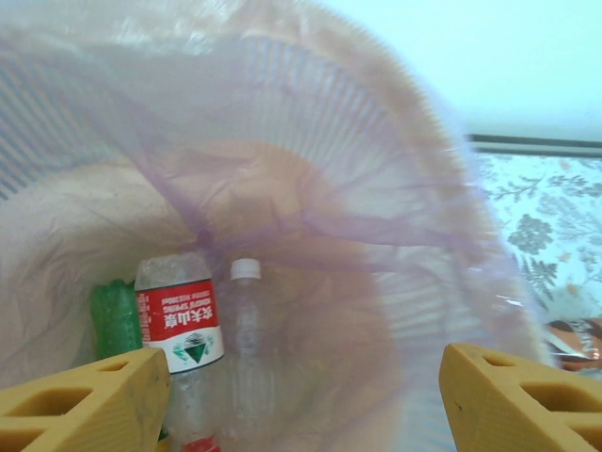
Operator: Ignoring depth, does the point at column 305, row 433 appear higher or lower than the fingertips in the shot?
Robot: In the shot, the point at column 305, row 433 appears lower than the fingertips.
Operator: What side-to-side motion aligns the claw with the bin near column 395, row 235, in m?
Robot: Something like 0.046 m right.
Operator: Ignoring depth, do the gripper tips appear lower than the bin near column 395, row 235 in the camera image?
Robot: Yes.
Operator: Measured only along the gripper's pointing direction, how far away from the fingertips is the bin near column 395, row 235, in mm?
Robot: About 97 mm.
